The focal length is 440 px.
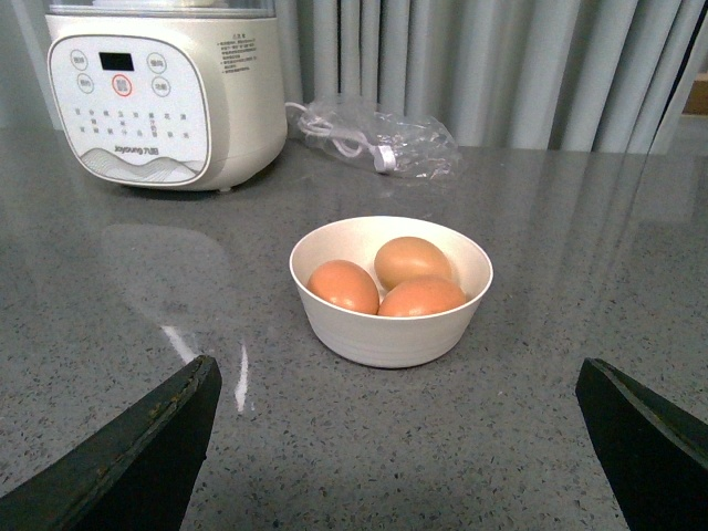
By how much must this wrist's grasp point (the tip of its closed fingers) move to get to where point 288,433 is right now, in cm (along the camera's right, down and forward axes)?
(-4.0, 5.5, 11.0)

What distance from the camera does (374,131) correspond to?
55.9cm

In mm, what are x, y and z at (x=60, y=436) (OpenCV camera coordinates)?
(-140, 79, 208)

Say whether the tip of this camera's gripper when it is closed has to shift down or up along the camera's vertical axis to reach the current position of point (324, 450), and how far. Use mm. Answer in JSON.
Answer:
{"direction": "down", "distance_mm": 60}

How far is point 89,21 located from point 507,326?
1.349ft

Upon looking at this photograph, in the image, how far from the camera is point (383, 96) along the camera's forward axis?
2.068ft

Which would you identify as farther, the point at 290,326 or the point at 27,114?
the point at 27,114

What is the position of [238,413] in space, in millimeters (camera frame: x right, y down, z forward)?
(-58, 71, 221)

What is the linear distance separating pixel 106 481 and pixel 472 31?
2.154 ft

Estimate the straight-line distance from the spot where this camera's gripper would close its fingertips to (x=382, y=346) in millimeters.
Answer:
132

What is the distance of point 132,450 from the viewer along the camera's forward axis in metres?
0.07

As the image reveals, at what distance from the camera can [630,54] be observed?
0.59 meters

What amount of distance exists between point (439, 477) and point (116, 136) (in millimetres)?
400

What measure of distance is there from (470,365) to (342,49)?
50.3 cm

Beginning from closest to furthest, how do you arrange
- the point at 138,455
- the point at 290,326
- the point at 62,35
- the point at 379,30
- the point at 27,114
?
the point at 138,455, the point at 290,326, the point at 62,35, the point at 379,30, the point at 27,114

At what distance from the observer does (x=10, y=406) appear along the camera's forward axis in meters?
0.22

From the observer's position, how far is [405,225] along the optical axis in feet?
1.00

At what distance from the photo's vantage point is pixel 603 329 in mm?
283

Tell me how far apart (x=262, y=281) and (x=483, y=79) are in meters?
0.47

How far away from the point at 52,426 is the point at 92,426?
0.02 m

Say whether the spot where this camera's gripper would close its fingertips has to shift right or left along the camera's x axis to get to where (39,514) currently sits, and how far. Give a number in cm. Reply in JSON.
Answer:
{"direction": "left", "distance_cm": 4.8}

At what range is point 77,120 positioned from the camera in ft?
1.33

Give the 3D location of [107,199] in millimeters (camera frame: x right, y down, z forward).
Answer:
(-258, -75, 457)

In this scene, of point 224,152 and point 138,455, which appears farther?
point 224,152

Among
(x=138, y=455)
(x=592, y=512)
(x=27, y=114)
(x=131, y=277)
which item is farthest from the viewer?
(x=27, y=114)

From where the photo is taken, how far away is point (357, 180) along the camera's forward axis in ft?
1.69

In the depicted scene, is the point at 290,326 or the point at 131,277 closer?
the point at 290,326
